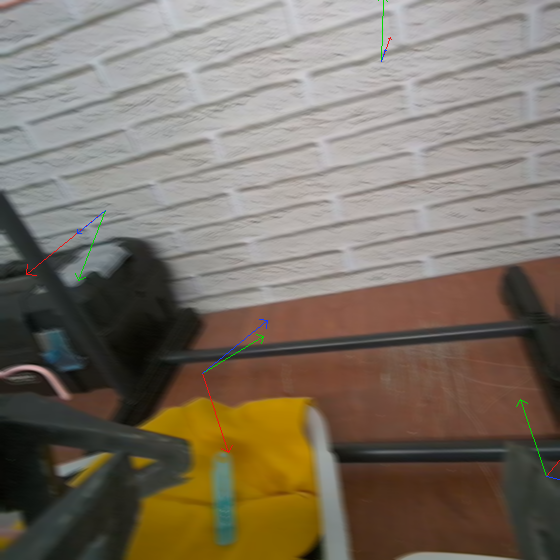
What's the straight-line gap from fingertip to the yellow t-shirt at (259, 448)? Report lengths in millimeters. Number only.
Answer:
263
